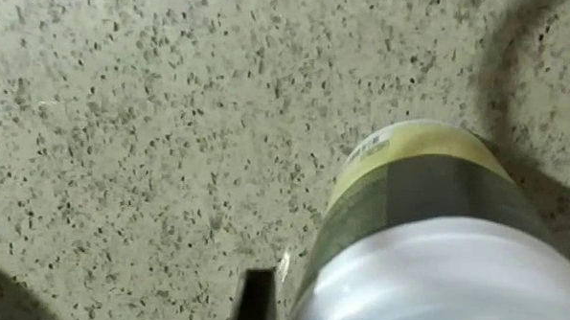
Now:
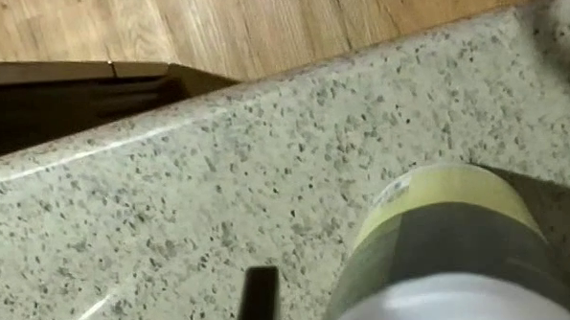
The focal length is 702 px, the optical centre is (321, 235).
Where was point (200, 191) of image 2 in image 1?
[4, 39]
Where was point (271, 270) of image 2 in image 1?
on the gripper
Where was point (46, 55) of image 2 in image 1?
out of view
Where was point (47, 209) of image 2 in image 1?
out of view
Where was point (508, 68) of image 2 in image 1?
[332, 11]
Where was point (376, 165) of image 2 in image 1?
[184, 67]
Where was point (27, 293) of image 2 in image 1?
out of view
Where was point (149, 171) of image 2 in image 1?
out of view
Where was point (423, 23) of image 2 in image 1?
out of view
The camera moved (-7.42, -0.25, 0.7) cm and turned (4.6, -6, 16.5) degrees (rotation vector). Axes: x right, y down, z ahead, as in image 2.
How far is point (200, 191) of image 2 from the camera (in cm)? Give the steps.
Match in image 1: (4, 39)
Lens distortion: small
Without the rotation = (4, 39) rotated by (-4.6, 6, -16.5) degrees = (60, 187)
Shift in x = 60 - 200 = -140 px
Pixels from centre = 60 - 321 = -261 px
Depth = (focal length * move right - pixels from centre * move ahead) / shift = (702 * (-7.42) - (-261) * 0.7) / (-140) = (-5208.84 - (-182.7)) / (-140) = -5026.14 / (-140) = 35.9 cm
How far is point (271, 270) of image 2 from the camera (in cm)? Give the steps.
Match in image 1: it moves with the camera, so can't triangulate
Estimated depth ≈ 15.8 cm
